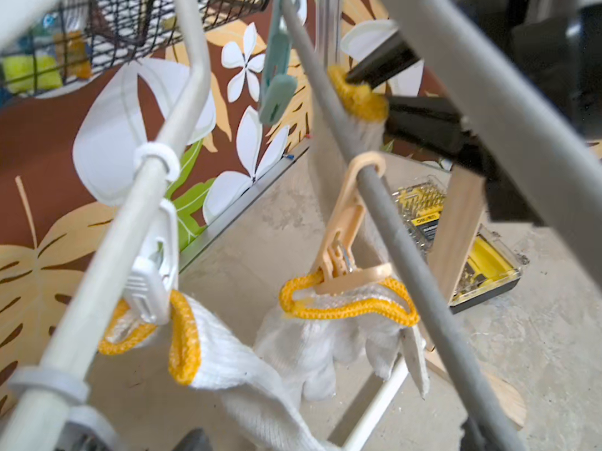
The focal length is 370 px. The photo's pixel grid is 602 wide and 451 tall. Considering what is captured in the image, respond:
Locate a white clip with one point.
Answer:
(152, 267)

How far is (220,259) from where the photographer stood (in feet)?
1.574

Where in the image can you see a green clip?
[279,77]

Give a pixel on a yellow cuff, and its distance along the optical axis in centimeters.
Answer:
(354, 104), 16.1 centimeters

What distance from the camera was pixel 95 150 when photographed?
0.375 metres

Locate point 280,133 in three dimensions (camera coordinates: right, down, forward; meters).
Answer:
(-0.031, -0.146, 0.648)

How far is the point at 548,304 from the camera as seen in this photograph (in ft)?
1.360

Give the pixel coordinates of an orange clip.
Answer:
(348, 233)

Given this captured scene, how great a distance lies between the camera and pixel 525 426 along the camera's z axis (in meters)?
0.321

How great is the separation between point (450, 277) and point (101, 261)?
0.258 metres

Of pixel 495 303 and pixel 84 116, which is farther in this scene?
pixel 495 303

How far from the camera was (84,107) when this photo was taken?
1.161ft

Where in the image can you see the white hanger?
(74,325)

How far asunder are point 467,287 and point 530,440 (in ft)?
0.488

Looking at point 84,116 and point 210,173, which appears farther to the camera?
point 210,173

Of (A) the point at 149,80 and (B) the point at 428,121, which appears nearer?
(B) the point at 428,121

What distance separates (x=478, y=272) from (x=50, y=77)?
16.34 inches

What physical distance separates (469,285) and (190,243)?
1.191 feet

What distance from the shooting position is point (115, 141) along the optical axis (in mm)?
390

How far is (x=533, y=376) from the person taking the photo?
0.354 metres

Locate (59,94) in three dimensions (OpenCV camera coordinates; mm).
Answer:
(-195, -100, 333)

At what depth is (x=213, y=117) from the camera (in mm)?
498
